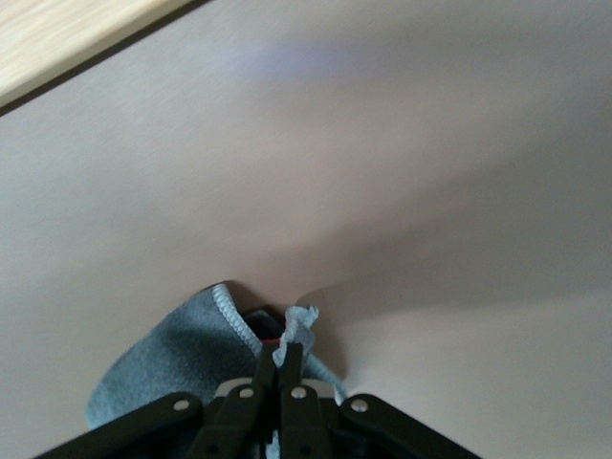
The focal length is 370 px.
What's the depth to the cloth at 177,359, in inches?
7.2 in

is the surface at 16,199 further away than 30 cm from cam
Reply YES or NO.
NO

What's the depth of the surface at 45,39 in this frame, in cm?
13.4 cm

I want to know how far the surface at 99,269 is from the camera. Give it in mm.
193 mm

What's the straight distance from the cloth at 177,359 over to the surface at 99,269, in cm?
6.3 cm

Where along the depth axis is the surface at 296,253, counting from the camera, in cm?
17.9 cm

